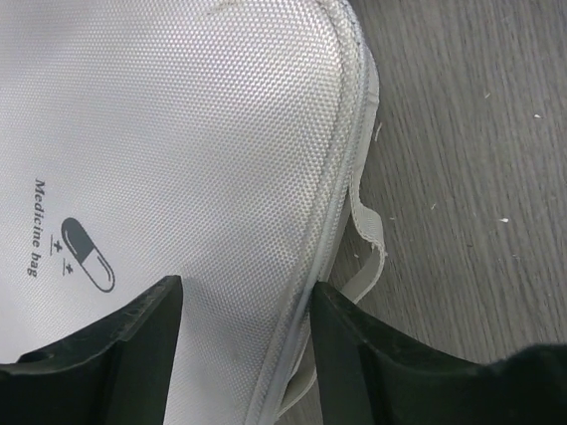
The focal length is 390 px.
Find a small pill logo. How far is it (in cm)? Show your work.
Location: (84, 249)
Endpoints: (64, 221), (112, 290)
Size in pixels = sqrt((112 - 64)**2 + (290 - 221)**2) = 84 px
Real size ~ 4.0 cm
Depth = focal length * real size / size in pixels = 390 * 4.0 / 84 = 18.6 cm
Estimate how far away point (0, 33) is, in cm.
17.0
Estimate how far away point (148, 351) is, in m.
0.085
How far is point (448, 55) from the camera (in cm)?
18.6
